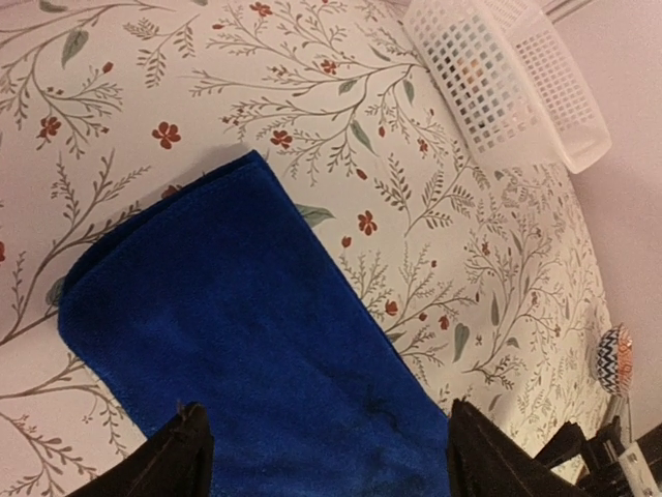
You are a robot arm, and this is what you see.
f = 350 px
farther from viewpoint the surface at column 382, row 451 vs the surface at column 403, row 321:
The surface at column 403, row 321.
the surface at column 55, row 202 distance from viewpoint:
14 centimetres.
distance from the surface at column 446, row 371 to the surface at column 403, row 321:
6 centimetres.
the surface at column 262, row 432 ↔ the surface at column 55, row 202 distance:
16 centimetres.
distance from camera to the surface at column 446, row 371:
25 centimetres.
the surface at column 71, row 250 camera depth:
14 centimetres.
